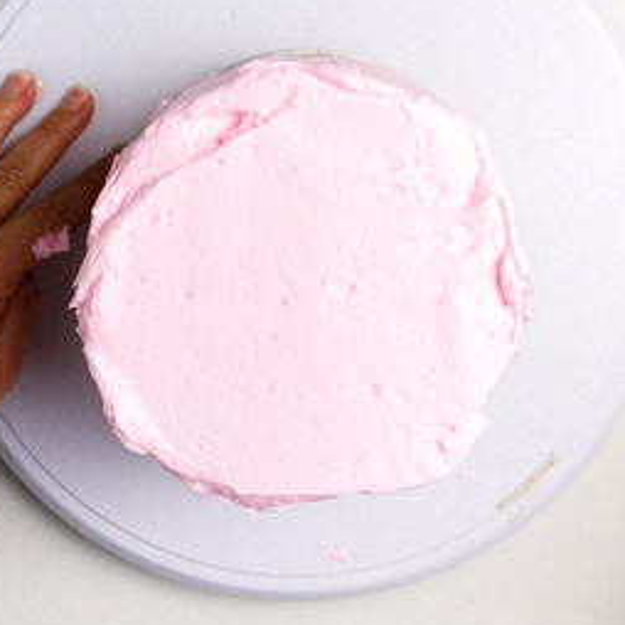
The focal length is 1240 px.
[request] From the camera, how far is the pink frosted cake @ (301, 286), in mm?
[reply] around 457 mm
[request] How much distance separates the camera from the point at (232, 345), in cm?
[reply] around 46.1 cm
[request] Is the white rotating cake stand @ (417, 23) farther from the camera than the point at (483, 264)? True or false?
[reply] true
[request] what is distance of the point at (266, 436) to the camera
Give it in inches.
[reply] around 18.3 in
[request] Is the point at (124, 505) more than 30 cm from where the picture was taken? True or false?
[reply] true
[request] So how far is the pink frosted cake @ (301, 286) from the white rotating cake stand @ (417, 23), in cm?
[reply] around 15.7 cm
